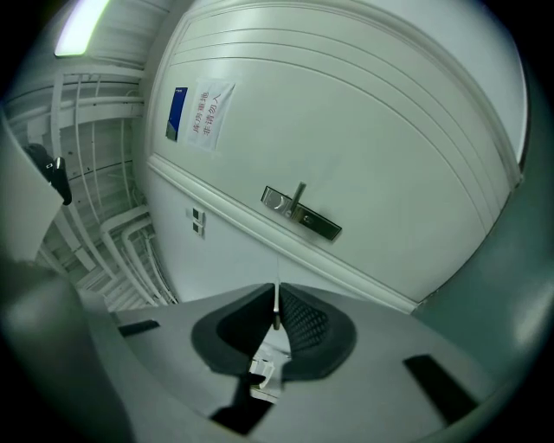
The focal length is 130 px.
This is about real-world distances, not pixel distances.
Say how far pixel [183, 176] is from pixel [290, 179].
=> 58.6 cm
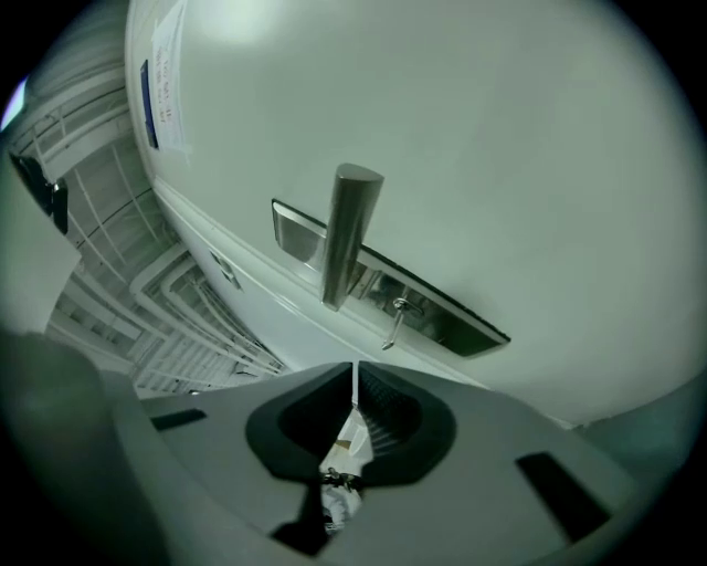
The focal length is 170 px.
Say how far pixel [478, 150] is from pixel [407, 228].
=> 7.5 cm
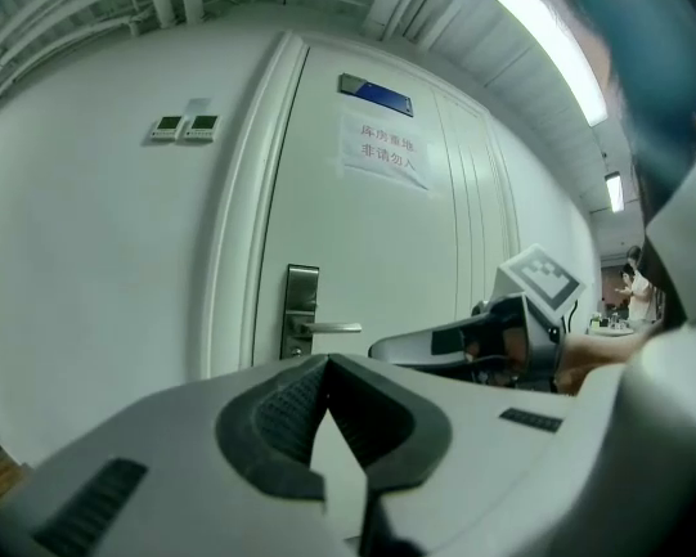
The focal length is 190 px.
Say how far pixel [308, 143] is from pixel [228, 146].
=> 20.6 cm
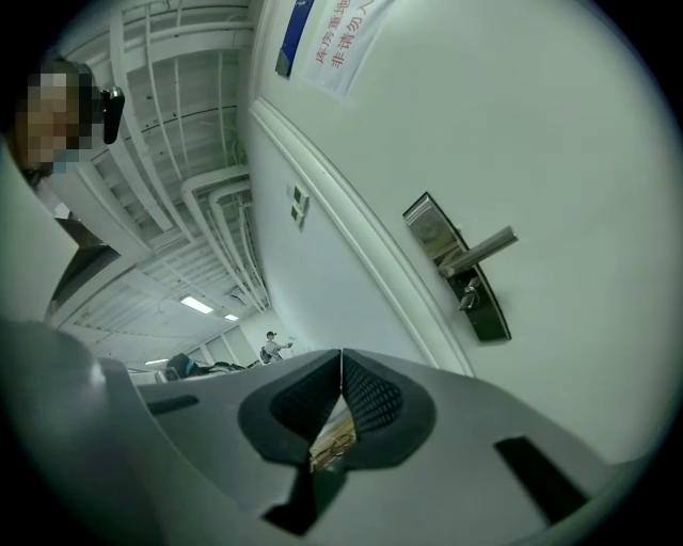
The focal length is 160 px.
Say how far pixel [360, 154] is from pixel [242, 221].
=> 146.4 cm
